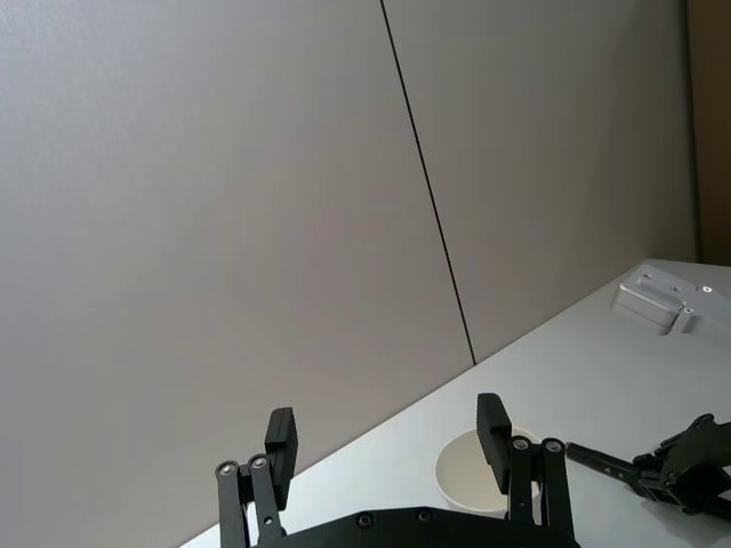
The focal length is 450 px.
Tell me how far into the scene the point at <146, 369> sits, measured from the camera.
47.1 cm
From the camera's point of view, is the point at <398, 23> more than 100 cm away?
no
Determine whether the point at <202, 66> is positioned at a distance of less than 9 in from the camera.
no
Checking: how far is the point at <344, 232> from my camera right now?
55.5 cm
